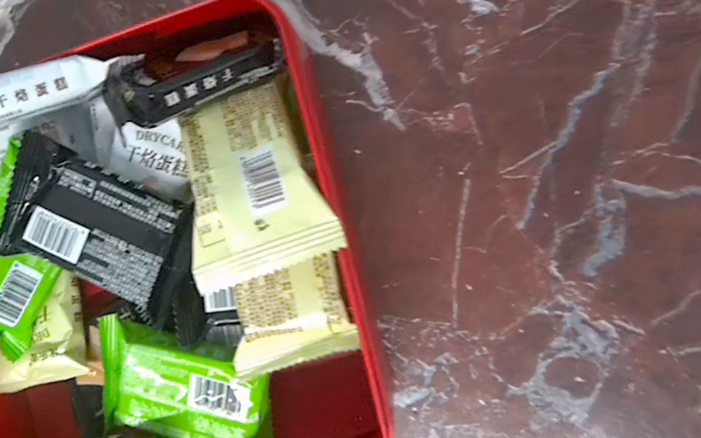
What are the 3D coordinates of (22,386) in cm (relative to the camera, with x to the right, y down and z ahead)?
(-15.9, 7.6, 27.0)

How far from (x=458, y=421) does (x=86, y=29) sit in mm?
251

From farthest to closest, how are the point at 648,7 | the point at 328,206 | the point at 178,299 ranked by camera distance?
the point at 648,7 → the point at 178,299 → the point at 328,206

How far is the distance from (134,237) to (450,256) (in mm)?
138

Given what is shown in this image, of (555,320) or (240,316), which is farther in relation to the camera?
(555,320)

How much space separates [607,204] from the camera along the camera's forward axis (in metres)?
0.28

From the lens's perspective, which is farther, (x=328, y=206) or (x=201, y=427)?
(x=201, y=427)

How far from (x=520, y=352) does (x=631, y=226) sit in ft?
0.22

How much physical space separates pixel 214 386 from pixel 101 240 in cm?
7.5

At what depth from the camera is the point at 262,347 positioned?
23.7 centimetres

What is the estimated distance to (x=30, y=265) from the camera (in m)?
0.25

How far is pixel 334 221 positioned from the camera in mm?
220

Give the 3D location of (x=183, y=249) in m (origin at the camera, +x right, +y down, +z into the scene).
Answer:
(-0.072, 0.012, 0.246)

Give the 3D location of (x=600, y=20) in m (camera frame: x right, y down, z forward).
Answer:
(0.101, -0.078, 0.272)

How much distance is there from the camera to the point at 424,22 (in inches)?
10.89

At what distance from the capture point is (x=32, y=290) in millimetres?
253

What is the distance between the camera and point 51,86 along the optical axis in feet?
0.72

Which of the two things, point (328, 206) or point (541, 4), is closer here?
point (328, 206)

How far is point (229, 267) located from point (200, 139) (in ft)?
0.17

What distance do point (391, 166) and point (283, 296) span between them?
8.0 centimetres

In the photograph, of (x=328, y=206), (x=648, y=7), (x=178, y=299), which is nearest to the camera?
(x=328, y=206)

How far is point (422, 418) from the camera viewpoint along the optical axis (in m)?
0.29

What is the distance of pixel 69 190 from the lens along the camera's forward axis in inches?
9.43
